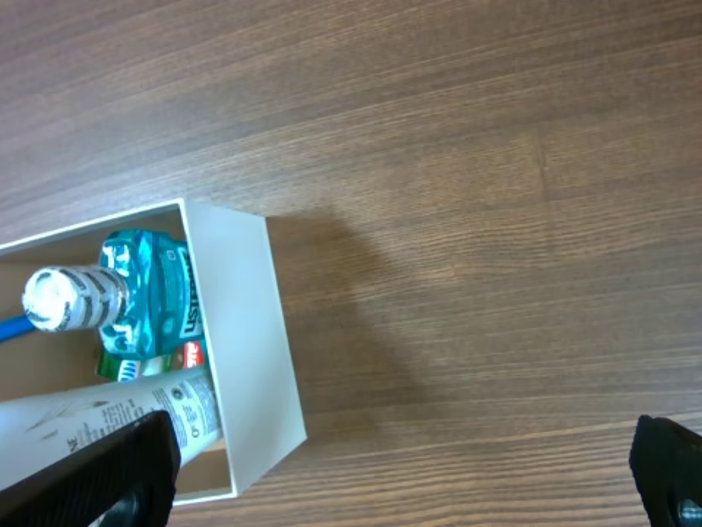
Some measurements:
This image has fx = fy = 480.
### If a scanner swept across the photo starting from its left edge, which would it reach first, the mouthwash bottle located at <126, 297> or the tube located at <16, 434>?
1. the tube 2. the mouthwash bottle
1

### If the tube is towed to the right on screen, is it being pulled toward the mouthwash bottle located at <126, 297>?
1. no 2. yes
2

